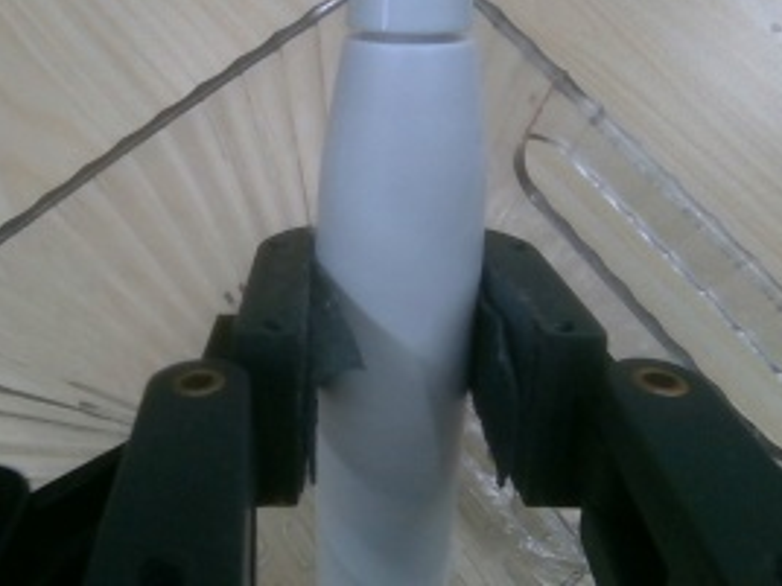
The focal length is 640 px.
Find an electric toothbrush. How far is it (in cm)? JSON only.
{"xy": [401, 193], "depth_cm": 8.2}
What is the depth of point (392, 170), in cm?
8.1
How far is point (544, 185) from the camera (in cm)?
20.1
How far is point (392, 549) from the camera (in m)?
0.099
